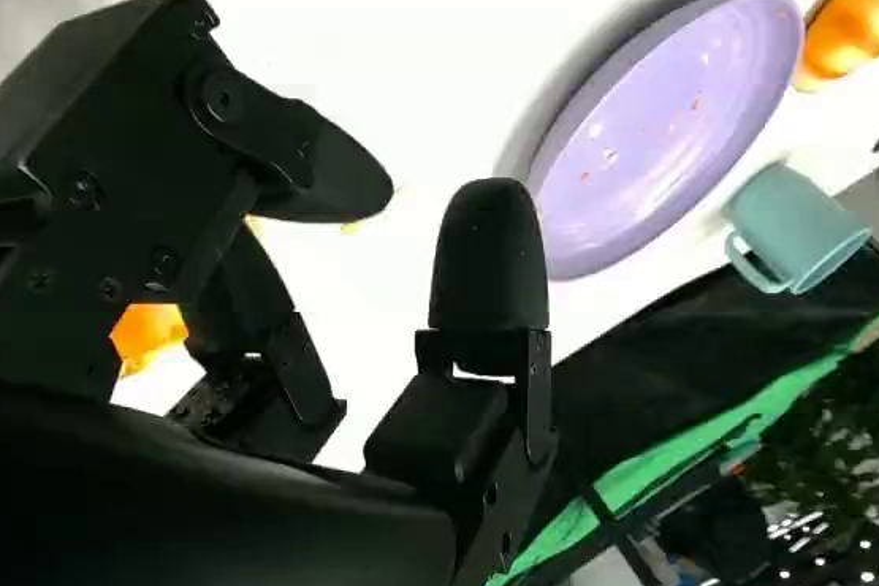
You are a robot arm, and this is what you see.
**Question:** Is less or more of the mug found on the photo's left half than on its right half?
**Answer:** less

**Question:** Is it false that the mug sits right of the photo's centre?
**Answer:** no

